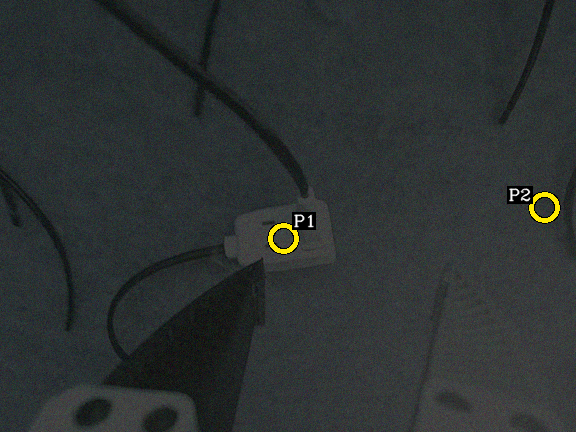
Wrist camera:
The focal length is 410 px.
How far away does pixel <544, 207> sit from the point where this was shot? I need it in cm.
Estimated at 22.6 centimetres.
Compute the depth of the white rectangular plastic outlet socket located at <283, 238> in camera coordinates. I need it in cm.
About 20.3 centimetres from the camera.
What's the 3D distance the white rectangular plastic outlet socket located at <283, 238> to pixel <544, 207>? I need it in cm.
approx 14.7 centimetres
